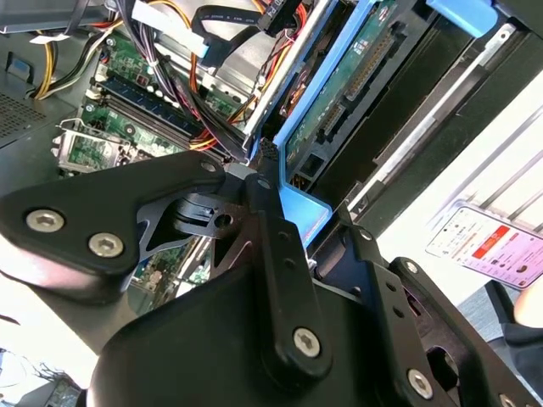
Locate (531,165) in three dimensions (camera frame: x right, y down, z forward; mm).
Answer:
(284, -39, 361)

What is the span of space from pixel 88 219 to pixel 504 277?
50.6 cm

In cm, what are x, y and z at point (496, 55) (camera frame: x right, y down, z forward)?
(10.8, -7.0, 15.9)

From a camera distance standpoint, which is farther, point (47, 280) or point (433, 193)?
point (433, 193)

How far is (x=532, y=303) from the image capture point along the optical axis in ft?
1.536

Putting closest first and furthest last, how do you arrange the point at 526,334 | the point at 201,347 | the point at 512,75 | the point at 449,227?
the point at 201,347 < the point at 512,75 < the point at 449,227 < the point at 526,334

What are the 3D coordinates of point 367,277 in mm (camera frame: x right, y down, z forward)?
(28, 21, 95)

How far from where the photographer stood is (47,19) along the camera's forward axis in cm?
21.5

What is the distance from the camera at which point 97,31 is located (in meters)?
0.305

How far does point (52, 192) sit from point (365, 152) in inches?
5.44

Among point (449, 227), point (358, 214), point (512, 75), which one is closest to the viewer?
point (512, 75)

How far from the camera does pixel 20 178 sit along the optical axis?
31.4cm

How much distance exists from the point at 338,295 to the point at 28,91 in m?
0.376

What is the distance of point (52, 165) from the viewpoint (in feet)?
1.183

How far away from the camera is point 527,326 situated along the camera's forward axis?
0.524 meters

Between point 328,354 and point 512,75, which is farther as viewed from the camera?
point 512,75

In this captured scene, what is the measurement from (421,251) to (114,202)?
42.2cm

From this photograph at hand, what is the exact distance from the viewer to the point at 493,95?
0.163 meters

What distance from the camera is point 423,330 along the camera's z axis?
102mm

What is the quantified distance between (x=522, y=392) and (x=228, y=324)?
0.073 meters

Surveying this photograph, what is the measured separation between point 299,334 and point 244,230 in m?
0.041

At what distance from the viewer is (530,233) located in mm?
396
